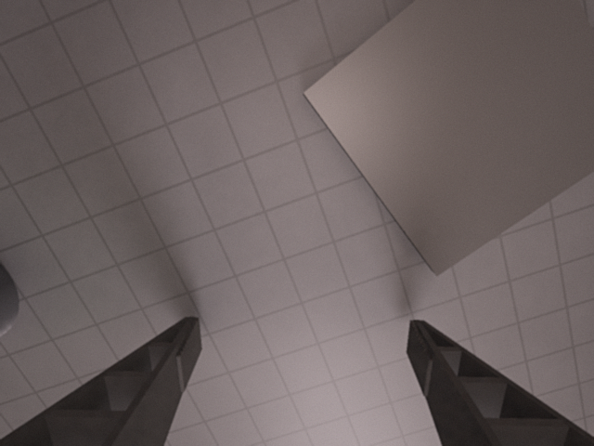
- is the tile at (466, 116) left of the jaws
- No
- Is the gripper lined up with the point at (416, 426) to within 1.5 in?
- No
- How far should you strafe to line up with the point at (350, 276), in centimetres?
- 2 cm right
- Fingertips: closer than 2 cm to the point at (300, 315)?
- Yes
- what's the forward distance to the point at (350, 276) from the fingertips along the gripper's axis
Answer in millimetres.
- About 8 mm
